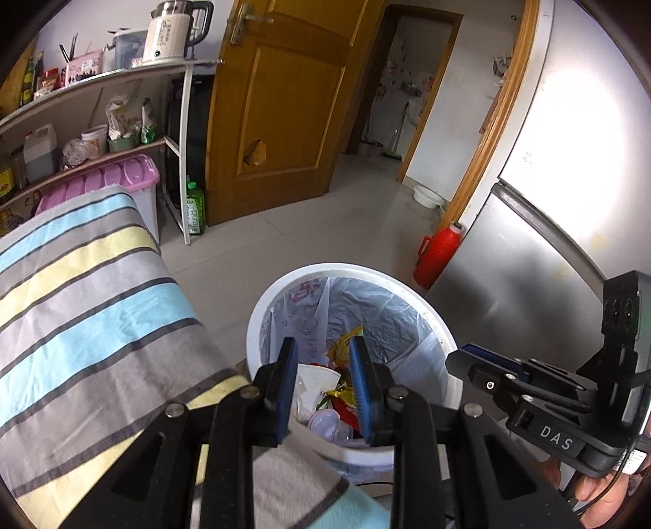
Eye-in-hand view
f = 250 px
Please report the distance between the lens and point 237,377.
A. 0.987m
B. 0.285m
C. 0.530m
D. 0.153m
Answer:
D
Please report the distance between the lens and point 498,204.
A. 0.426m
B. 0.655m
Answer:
A
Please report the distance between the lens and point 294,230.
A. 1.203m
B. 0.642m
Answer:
A
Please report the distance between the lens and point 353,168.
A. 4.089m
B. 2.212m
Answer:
B
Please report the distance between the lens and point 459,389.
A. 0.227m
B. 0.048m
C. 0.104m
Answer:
A
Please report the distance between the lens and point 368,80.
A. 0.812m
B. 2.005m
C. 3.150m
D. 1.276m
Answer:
B
